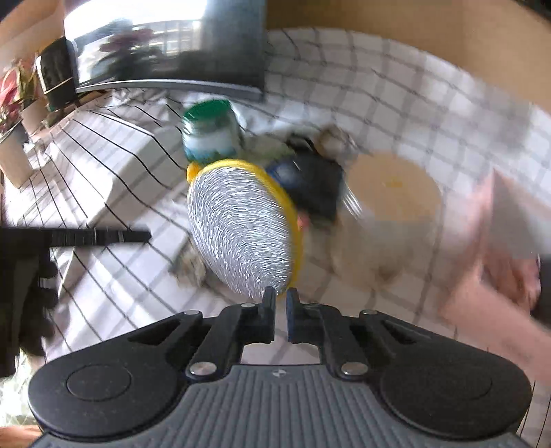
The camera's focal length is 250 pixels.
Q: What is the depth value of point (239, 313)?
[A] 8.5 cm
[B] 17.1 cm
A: A
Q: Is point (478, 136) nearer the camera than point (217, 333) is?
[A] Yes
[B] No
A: B
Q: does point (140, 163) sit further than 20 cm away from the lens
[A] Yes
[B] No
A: A
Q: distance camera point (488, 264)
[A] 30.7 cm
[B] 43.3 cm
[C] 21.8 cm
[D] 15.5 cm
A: D
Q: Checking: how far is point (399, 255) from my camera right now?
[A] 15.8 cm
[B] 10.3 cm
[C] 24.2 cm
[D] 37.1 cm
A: A
